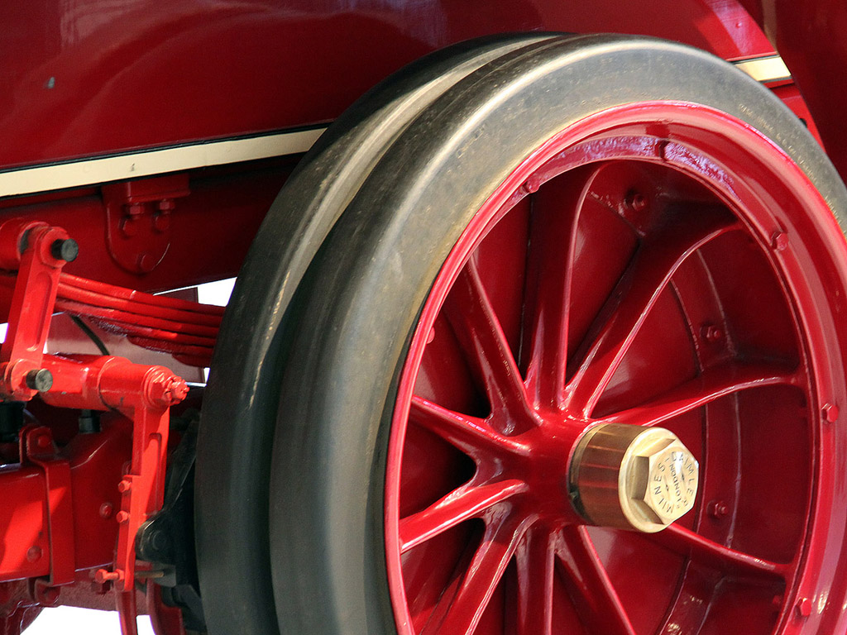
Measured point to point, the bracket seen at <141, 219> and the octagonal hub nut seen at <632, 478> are 69 centimeters apart.
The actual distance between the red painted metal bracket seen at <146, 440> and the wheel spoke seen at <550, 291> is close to 56 centimeters.
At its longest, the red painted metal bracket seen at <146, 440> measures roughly 26 centimeters.
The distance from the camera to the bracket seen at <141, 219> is 196 centimeters.
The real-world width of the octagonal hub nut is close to 12 centimeters.
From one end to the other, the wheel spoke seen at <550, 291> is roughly 28 centimeters.
